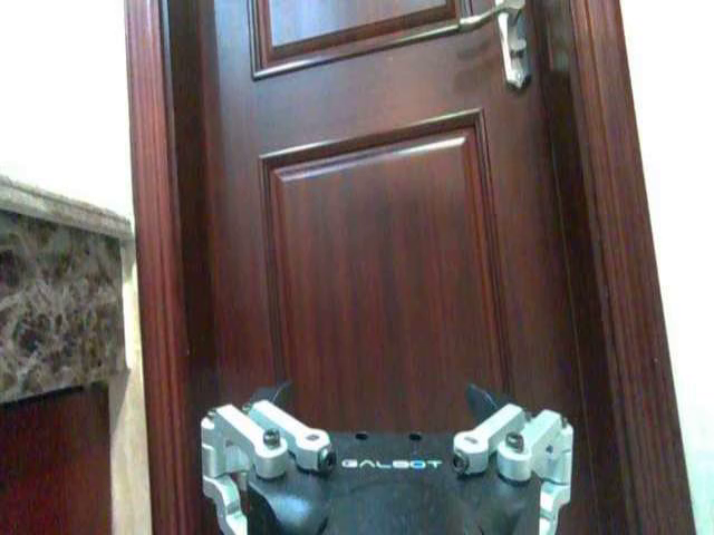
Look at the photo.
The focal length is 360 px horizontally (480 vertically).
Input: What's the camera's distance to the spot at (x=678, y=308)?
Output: 55.1 cm.
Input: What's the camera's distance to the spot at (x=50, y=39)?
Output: 72.5 cm.
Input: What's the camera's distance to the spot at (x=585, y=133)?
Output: 58.0 cm.
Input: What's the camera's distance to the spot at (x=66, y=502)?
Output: 53.5 cm.
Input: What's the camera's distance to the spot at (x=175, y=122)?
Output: 66.0 cm.
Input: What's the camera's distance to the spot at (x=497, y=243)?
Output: 68.2 cm.
